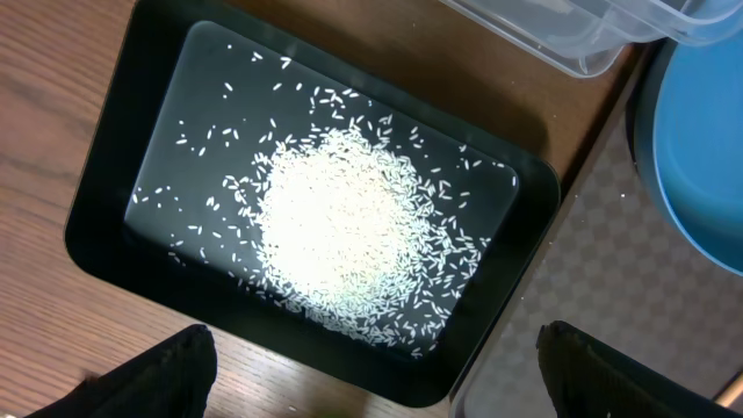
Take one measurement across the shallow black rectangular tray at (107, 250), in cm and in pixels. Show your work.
Actual size ≈ 27.6 cm
Edges: (101, 116), (512, 287)
Apparent size = √((512 - 101)² + (287 - 116)²) = 445 px
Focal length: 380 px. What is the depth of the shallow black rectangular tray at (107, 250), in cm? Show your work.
Distance = focal length · actual size / apparent size = 380 · 27.6 / 445 = 23.6 cm
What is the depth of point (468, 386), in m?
0.296
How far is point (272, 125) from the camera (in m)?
0.255
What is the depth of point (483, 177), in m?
0.262
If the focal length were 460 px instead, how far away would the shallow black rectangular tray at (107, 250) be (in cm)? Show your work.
Distance = focal length · actual size / apparent size = 460 · 27.6 / 445 = 28.5 cm
